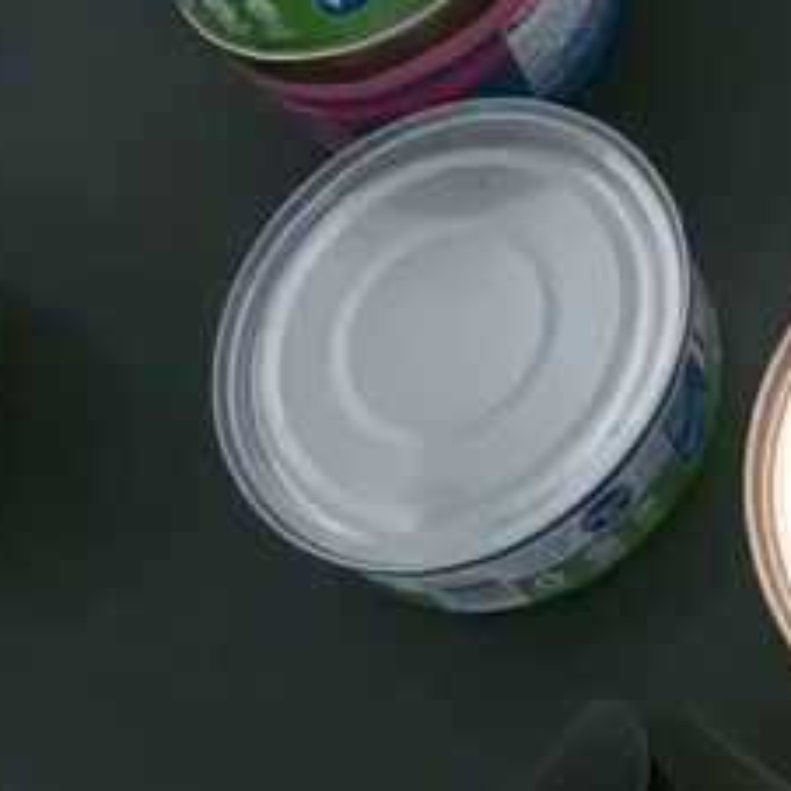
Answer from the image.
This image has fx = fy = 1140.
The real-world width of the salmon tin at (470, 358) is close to 8.4 cm.
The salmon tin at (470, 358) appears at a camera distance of 18.2 cm.
